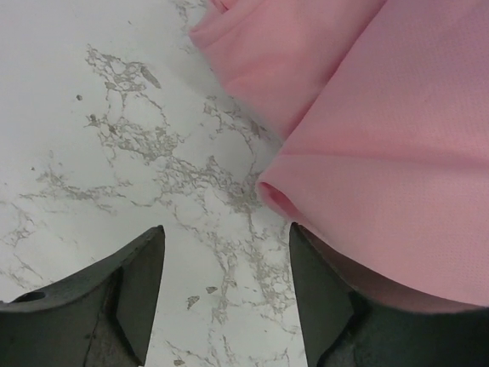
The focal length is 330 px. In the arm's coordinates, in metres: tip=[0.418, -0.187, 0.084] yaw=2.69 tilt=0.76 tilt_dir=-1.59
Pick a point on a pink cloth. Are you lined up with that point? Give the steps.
Pink cloth: pixel (372, 79)
Spot straight below the gripper: (266, 200)
Gap right in the picture ≈ 0.057 m
Gap up in the picture ≈ 0.066 m
Picture right, in the arm's axes = (cos(yaw), sin(yaw)) = (cos(2.69), sin(2.69)) = (-0.900, 0.436)
Picture up, in the arm's axes = (-sin(yaw), cos(yaw)) = (-0.436, -0.900)
Move = gap right × picture right + gap up × picture up = 0.057 × (-0.900, 0.436) + 0.066 × (-0.436, -0.900) = (-0.080, -0.035) m
Goal = tip + move = (0.418, -0.187) + (-0.080, -0.035) = (0.338, -0.222) m
Distance to move = √((-0.080)² + (-0.035)²) = 0.087 m
Lined up (within 0.02 m)? 0.087 ≥ 0.02, so no
